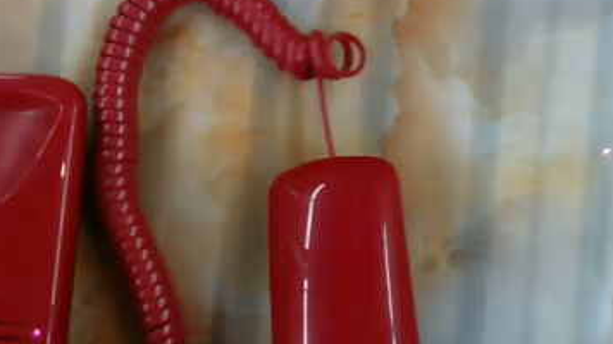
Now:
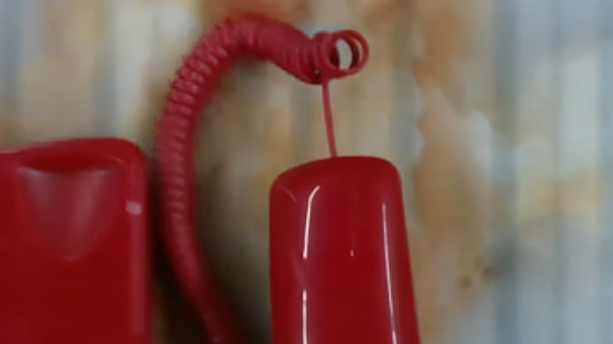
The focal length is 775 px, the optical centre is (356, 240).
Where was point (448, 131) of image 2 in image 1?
[424, 98]
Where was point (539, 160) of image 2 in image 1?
[522, 137]
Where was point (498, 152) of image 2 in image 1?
[478, 124]
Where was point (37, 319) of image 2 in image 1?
out of view
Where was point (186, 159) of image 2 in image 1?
[132, 106]
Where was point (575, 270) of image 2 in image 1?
[553, 261]
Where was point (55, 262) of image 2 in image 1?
out of view
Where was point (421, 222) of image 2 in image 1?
hidden
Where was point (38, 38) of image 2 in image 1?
out of view
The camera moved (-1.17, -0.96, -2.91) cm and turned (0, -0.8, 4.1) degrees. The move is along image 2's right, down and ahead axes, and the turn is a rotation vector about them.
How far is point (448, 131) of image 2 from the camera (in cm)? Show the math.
Same point in image 1: (424, 98)
Lens distortion: small
With the camera's turn undone = (424, 98) rotated by (0, 0.8, -4.1) degrees = (425, 93)
Shift in y = 93 - 131 = -38 px
Pixels from centre = 93 - 240 = -147 px
Depth = (focal length · move down - pixels from centre · move ahead) / shift = (775 · (-0.96) - (-147) · (-2.91)) / (-38) = (-744 - 427.77) / (-38) = -1171.77 / (-38) = 30.8 cm
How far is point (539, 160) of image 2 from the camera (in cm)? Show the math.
Same point in image 1: (522, 137)
Lens distortion: small
With the camera's turn undone = (522, 137) rotated by (0, 0.8, -4.1) degrees = (526, 125)
Shift in y = 125 - 160 = -35 px
Pixels from centre = 125 - 240 = -115 px
Depth = (focal length · move down - pixels from centre · move ahead) / shift = (775 · (-0.96) - (-115) · (-2.91)) / (-35) = (-744 - 334.65) / (-35) = -1078.65 / (-35) = 30.8 cm
